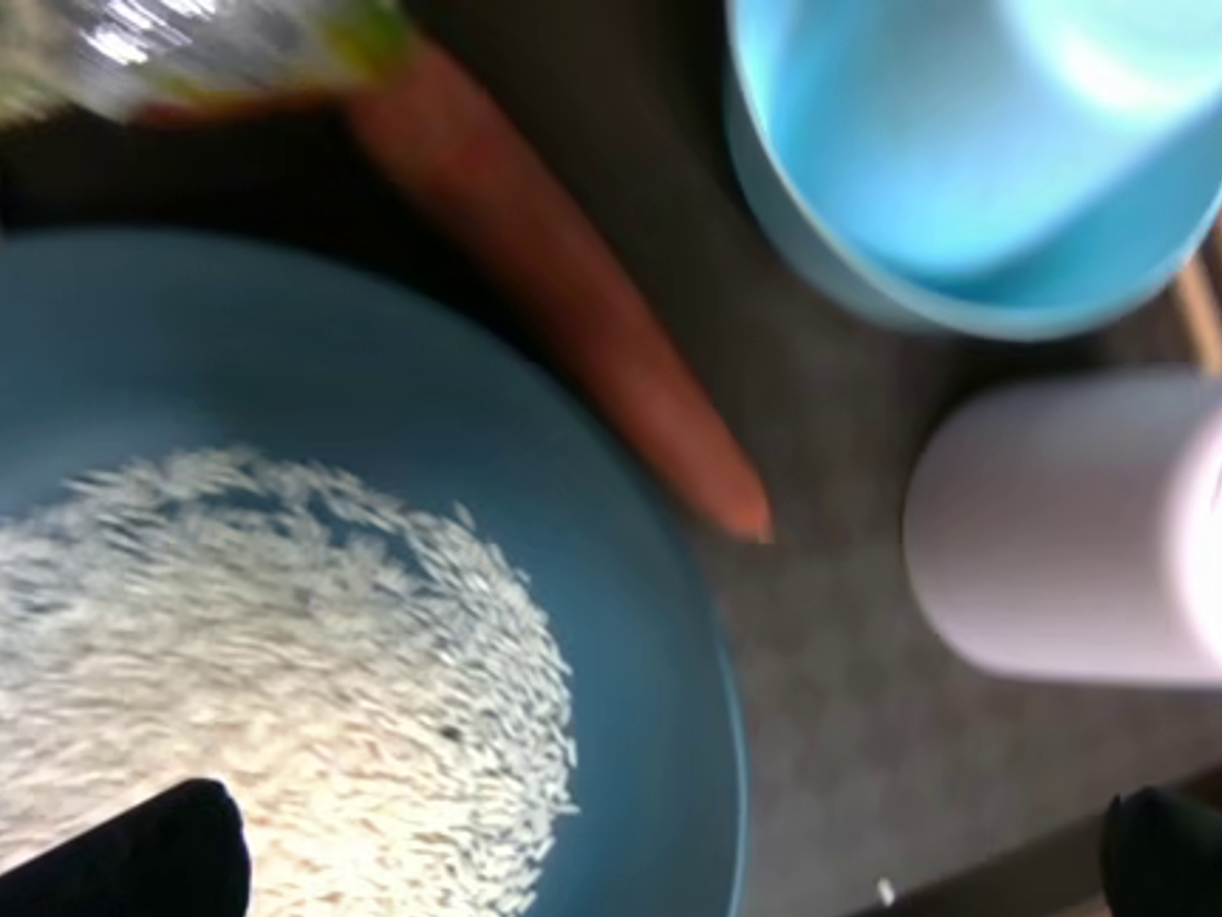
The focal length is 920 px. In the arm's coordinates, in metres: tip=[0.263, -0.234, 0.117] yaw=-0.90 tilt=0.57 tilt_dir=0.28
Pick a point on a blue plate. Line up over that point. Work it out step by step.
Blue plate: pixel (60, 355)
Going straight down, the gripper lands at: (547, 691)
Gap right in the image: about -0.097 m
Gap up in the image: about 0.068 m
Image right, in the arm's axes = (cos(yaw), sin(yaw)) = (cos(-0.90), sin(-0.90)) = (0.622, -0.783)
Image up, in the arm's axes = (-sin(yaw), cos(yaw)) = (0.783, 0.622)
Move = gap right * image right + gap up * image up = -0.097 * (0.622, -0.783) + 0.068 * (0.783, 0.622) = (-0.007, 0.118) m
Goal = tip + move = (0.263, -0.234) + (-0.007, 0.118) = (0.256, -0.116) m
Length of the move = sqrt((-0.007)^2 + 0.118^2) = 0.118 m
Lined up before the move (within 0.02 m)? 0.118 >= 0.02, so no
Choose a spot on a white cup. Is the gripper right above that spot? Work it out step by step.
White cup: pixel (1172, 522)
Going straight down, the gripper lands at: (547, 691)
Gap right in the image: about 0.098 m
Gap up in the image: about 0.036 m
Image right, in the arm's axes = (cos(yaw), sin(yaw)) = (cos(-0.90), sin(-0.90)) = (0.622, -0.783)
Image up, in the arm's axes = (-sin(yaw), cos(yaw)) = (0.783, 0.622)
Move = gap right * image right + gap up * image up = 0.098 * (0.622, -0.783) + 0.036 * (0.783, 0.622) = (0.089, -0.054) m
Goal = tip + move = (0.263, -0.234) + (0.089, -0.054) = (0.352, -0.288) m
Length of the move = sqrt(0.089^2 + (-0.054)^2) = 0.104 m
Lined up (within 0.02 m)? 0.104 >= 0.02, so no
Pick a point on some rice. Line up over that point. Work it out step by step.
Rice: pixel (261, 632)
Going straight down, the gripper lands at: (547, 691)
Gap right in the image: about -0.061 m
Gap up in the image: about 0.013 m
Image right, in the arm's axes = (cos(yaw), sin(yaw)) = (cos(-0.90), sin(-0.90)) = (0.622, -0.783)
Image up, in the arm's axes = (-sin(yaw), cos(yaw)) = (0.783, 0.622)
Move = gap right * image right + gap up * image up = -0.061 * (0.622, -0.783) + 0.013 * (0.783, 0.622) = (-0.028, 0.056) m
Goal = tip + move = (0.263, -0.234) + (-0.028, 0.056) = (0.235, -0.178) m
Length of the move = sqrt((-0.028)^2 + 0.056^2) = 0.063 m
Lined up before the move (within 0.02 m)? 0.063 >= 0.02, so no
